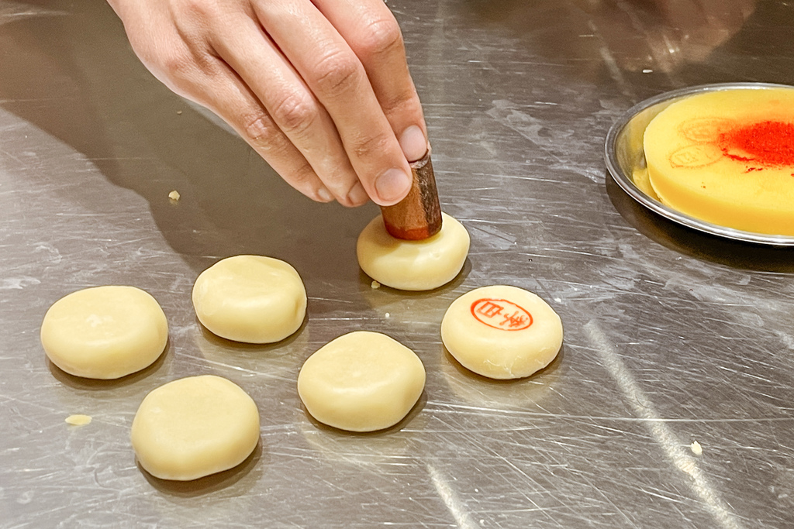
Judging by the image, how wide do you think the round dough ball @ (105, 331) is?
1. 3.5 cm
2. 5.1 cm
2. 5.1 cm

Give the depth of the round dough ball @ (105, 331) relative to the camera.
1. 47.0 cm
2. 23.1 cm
1. 47.0 cm

